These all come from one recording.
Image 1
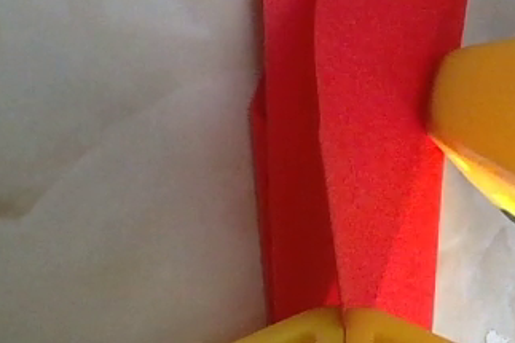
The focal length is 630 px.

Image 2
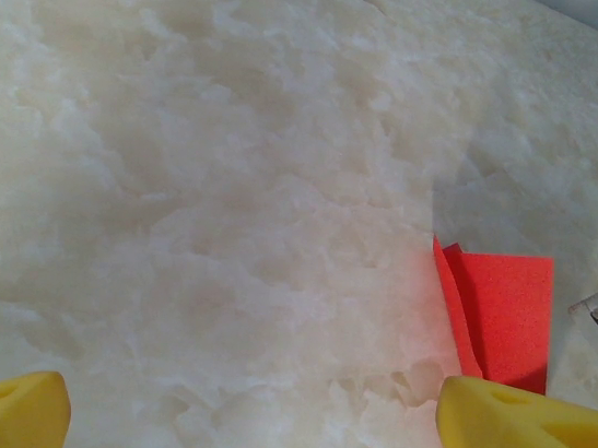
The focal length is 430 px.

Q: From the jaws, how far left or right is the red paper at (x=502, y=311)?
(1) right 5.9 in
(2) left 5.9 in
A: (1)
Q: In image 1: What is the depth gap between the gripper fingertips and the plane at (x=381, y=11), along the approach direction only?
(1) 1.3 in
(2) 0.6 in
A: (1)
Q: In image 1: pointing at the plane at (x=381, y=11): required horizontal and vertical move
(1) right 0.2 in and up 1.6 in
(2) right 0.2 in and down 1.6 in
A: (1)
